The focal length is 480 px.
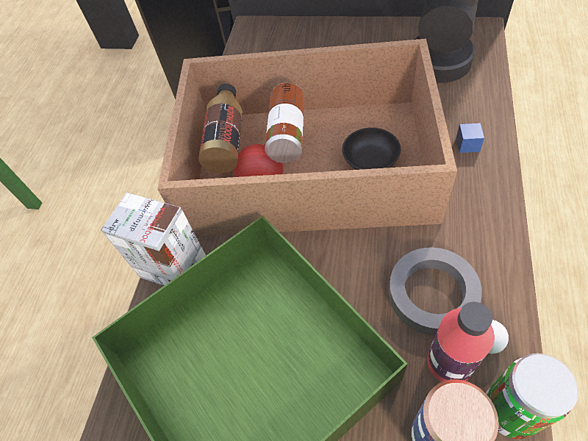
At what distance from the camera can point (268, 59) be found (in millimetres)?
747

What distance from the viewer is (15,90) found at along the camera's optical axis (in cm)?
220.6

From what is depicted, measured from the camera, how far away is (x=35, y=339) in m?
1.500

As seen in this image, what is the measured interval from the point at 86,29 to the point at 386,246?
2337 millimetres

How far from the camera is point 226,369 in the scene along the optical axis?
0.597m

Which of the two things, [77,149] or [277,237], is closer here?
[277,237]

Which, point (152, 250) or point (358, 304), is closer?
point (152, 250)

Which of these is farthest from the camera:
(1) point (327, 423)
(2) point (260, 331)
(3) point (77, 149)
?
(3) point (77, 149)

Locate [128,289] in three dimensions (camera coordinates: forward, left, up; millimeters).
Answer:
(1565, 545, -228)

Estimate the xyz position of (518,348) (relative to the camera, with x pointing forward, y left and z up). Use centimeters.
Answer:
(57.7, -27.2, -15.6)

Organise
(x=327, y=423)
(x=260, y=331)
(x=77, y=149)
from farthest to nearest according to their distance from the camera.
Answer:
1. (x=77, y=149)
2. (x=260, y=331)
3. (x=327, y=423)

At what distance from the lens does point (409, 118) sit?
79.8 cm

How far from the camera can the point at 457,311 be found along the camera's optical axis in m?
0.491

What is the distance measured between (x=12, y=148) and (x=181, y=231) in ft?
5.793

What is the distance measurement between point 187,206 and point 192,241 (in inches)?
1.98

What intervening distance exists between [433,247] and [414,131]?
0.717ft

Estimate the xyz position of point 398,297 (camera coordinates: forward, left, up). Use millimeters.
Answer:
(604, -133, -97)

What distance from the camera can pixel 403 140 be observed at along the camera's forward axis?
0.774m

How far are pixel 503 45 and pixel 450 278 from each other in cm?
50.1

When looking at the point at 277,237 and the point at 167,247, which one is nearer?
the point at 167,247

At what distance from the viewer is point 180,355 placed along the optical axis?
0.613 meters

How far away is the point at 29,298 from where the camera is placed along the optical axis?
62.39 inches

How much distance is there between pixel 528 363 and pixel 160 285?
0.471 metres
